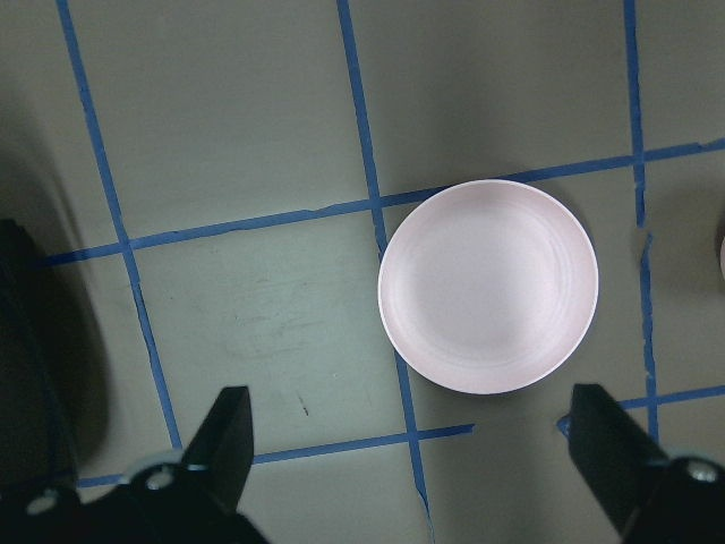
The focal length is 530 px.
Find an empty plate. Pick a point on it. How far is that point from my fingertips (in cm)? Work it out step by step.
Where the fingertips would meet: at (410, 398), depth ≈ 15.9 cm
Empty plate: at (487, 285), depth ≈ 49.8 cm
Forward = object depth − fingertip depth = 49.8 − 15.9 = 33.9 cm
Right of the fingertips ≈ 9.7 cm
Down from the fingertips ≈ -2.5 cm
Straight-line distance = √(forward² + right² + down²) = √(33.9² + 9.7² + (-2.5)²) = 35.3 cm
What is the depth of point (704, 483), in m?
0.094
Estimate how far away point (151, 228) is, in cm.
49.4
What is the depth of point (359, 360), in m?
0.520
